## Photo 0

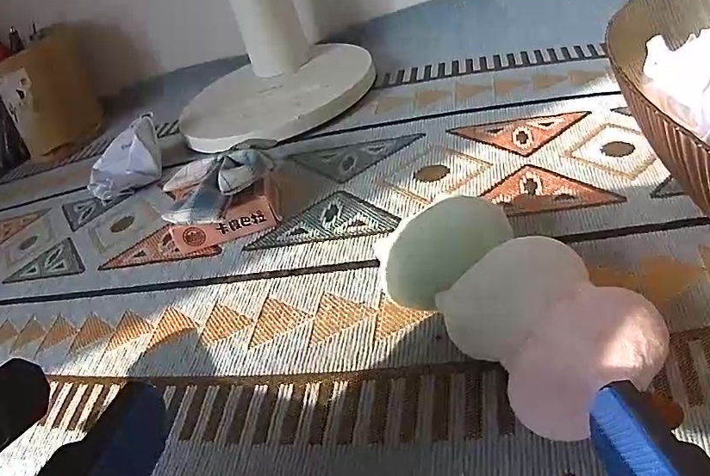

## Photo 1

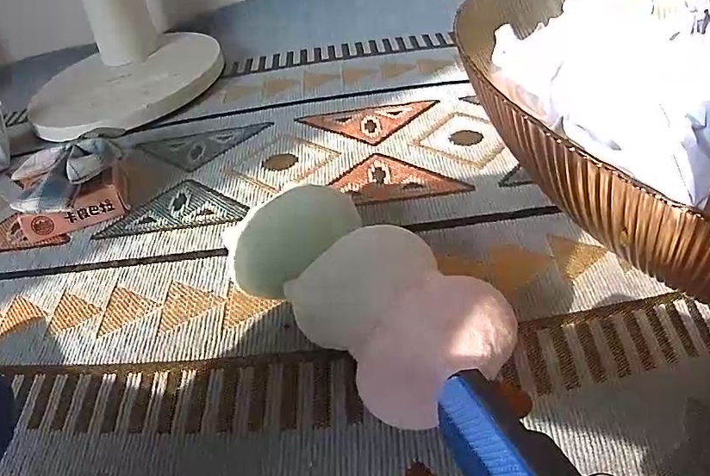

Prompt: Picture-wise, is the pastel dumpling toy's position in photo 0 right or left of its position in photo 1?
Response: right

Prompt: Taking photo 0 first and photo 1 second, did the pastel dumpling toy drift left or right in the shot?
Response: left

